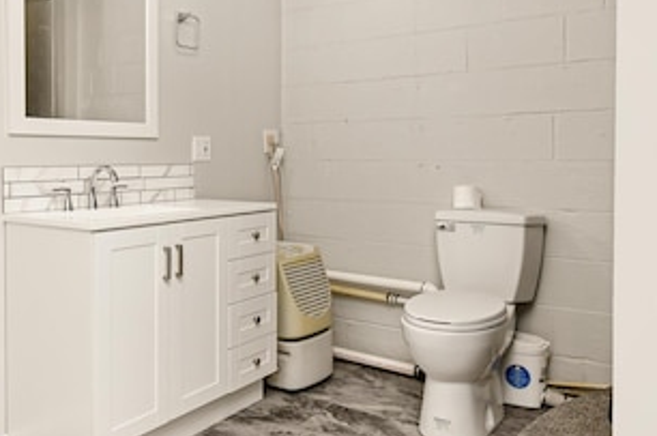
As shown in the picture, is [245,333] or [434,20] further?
[434,20]

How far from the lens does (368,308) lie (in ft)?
10.8

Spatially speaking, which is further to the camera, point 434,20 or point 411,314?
point 434,20

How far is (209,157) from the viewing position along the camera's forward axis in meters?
3.01

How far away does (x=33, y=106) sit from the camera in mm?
2185

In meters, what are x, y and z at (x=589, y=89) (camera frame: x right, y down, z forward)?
(1.06, -0.53, 2.69)

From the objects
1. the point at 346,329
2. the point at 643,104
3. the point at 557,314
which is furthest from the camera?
the point at 346,329

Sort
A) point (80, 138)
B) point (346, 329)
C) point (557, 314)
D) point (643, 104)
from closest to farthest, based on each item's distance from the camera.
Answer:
point (643, 104) → point (80, 138) → point (557, 314) → point (346, 329)

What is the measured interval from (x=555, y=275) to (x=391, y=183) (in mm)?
848

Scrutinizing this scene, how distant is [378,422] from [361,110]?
1500 mm

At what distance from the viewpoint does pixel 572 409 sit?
7.63ft

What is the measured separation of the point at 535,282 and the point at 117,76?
196 cm

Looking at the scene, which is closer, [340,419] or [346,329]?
[340,419]

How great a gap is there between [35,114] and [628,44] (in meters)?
1.99

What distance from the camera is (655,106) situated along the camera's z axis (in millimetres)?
782

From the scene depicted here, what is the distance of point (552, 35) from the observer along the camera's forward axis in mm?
2749

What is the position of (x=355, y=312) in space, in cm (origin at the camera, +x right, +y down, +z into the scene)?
(13, 48, 333)

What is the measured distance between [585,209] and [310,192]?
4.42 ft

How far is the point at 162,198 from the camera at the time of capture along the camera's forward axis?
2741 millimetres

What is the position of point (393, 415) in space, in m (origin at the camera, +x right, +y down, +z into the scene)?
(0.25, 0.79, 2.64)

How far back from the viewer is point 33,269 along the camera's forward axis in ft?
6.72

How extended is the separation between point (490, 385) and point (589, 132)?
1.10 m

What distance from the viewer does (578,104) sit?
2.72 m
